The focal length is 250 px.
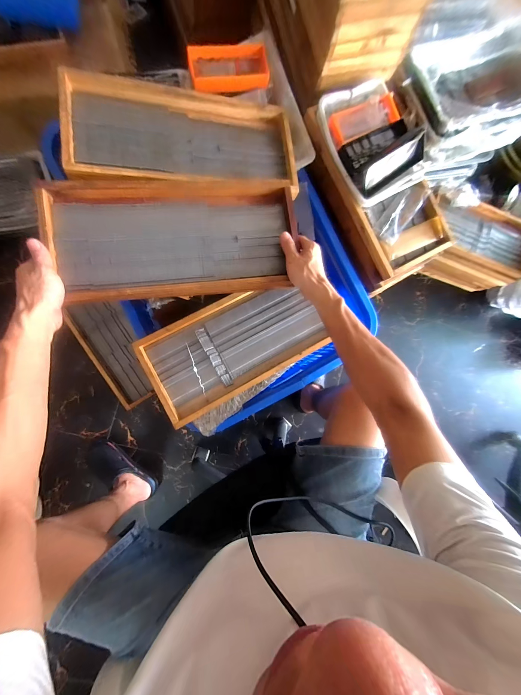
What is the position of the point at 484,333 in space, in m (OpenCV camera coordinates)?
(1.034, -0.065, 1.143)

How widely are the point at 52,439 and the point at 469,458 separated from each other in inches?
65.61

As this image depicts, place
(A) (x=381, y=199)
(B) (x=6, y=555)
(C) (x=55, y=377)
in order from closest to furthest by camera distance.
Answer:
(B) (x=6, y=555) < (A) (x=381, y=199) < (C) (x=55, y=377)

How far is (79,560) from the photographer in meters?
0.431

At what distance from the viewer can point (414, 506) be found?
0.258 meters

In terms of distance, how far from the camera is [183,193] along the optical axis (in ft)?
1.491

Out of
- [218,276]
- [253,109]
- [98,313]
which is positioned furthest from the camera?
[98,313]

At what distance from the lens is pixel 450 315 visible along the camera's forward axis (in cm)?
114.6

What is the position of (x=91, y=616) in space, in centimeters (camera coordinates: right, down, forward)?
(-26.7, 42.5, 39.2)

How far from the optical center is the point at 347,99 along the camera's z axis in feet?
1.811

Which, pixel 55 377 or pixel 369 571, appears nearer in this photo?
pixel 369 571

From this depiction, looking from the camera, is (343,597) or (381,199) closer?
(343,597)

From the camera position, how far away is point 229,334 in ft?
1.831

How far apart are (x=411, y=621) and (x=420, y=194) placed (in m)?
0.777

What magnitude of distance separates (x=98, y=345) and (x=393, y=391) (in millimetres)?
781

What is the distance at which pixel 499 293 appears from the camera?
105.8 centimetres

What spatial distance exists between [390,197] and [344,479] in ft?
2.165

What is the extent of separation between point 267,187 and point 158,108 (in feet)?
0.895

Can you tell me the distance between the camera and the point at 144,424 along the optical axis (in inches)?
36.77

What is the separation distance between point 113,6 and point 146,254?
3.154 ft

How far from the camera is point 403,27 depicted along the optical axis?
0.509 meters

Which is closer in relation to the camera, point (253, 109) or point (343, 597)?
point (343, 597)

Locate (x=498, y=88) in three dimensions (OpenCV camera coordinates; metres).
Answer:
(0.699, -0.759, 0.727)
